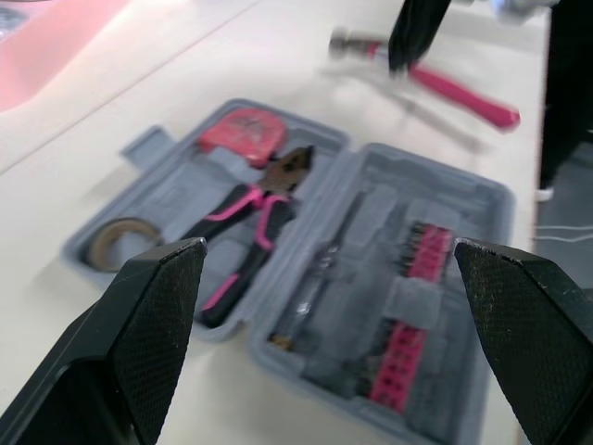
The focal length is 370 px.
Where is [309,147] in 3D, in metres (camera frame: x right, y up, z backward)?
(0.010, 0.059, -0.290)

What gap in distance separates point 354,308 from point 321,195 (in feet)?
0.281

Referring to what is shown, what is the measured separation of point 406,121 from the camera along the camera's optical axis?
0.344 m

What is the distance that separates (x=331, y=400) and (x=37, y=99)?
1.239 ft

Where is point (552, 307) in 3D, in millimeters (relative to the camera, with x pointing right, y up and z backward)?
(45, -15, -64)

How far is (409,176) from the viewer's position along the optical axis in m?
0.284

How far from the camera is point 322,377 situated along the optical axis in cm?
18.8

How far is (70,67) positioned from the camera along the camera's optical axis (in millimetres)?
387

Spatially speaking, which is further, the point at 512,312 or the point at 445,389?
the point at 445,389

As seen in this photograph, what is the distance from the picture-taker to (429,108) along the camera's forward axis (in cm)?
36.2

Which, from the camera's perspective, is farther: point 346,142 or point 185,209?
point 346,142

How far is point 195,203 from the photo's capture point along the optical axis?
257mm

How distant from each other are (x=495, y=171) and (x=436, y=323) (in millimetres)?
168

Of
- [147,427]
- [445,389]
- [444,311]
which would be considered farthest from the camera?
[444,311]

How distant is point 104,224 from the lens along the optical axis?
236 mm

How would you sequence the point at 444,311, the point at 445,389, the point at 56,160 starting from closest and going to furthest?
the point at 445,389, the point at 444,311, the point at 56,160

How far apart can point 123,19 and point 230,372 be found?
48.0cm

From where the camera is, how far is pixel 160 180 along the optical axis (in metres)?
0.266

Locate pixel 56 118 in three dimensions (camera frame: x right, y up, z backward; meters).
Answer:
(-0.221, 0.096, -0.329)

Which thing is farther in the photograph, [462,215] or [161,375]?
[462,215]

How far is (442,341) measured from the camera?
20.3cm

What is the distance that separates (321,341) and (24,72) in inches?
14.49
